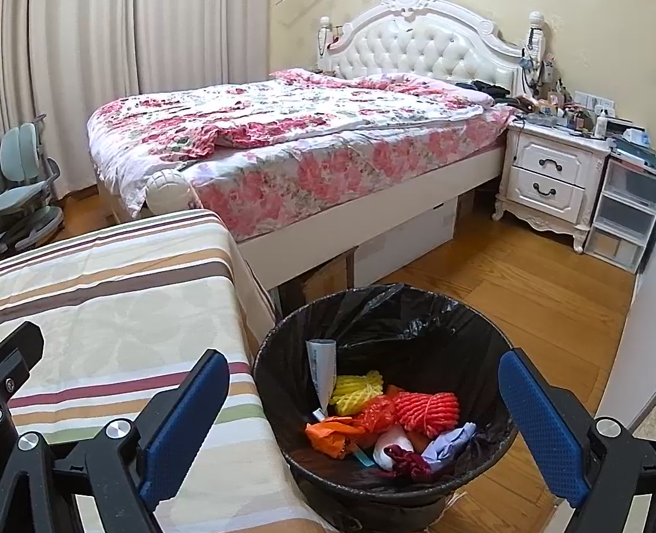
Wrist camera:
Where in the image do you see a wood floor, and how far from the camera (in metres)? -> (528,288), 1.30 m
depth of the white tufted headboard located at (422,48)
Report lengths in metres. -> 2.03 m
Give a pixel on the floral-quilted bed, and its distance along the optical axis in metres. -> (293,135), 0.90 m
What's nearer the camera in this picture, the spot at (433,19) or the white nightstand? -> the white nightstand
